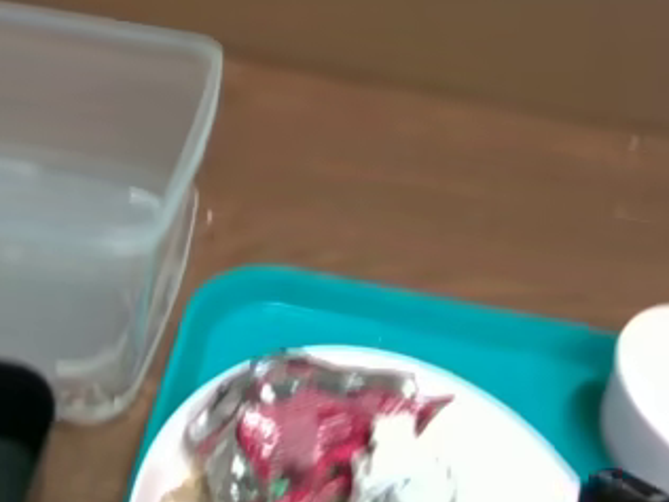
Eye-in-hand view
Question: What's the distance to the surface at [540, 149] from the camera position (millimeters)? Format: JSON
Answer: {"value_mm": 586}

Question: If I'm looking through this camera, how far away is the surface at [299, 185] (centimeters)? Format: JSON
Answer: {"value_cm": 47.6}

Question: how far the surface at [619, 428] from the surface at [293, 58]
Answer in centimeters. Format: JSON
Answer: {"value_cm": 42.5}

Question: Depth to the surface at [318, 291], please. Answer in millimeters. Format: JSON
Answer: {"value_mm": 375}

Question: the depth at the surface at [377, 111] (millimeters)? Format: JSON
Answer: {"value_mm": 587}

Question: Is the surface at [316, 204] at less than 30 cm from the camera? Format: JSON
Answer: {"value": false}

